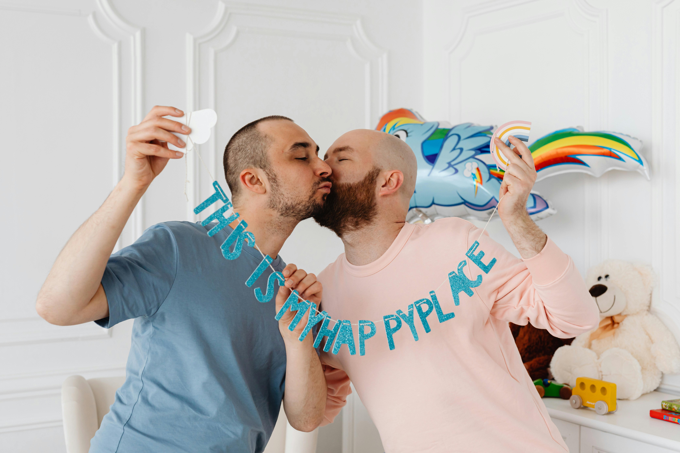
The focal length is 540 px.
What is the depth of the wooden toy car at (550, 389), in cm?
211.3
